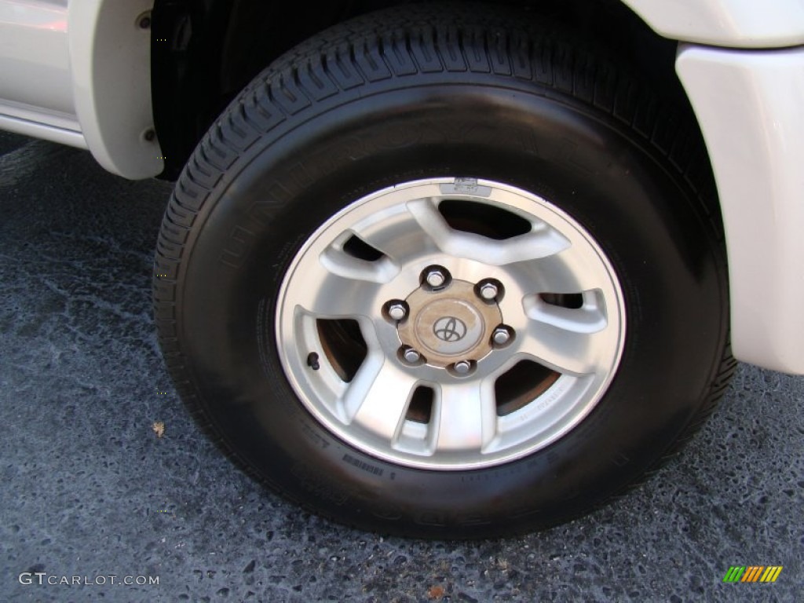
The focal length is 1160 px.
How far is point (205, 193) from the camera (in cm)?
128.1
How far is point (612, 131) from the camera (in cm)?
120.7
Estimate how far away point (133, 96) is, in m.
1.409
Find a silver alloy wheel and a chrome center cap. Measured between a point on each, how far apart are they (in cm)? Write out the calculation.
Silver alloy wheel: pixel (488, 373), depth ≈ 139.6 cm
Chrome center cap: pixel (449, 324), depth ≈ 135.1 cm
Difference across the image ≈ 7.7 cm
Depth difference = 139.6 - 135.1 = 4.5 cm
Straight-line distance = √(difference across the image² + depth difference²) = √(7.7² + 4.5²) = 8.9 cm
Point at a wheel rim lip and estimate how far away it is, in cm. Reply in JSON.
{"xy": [444, 462], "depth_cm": 141.4}
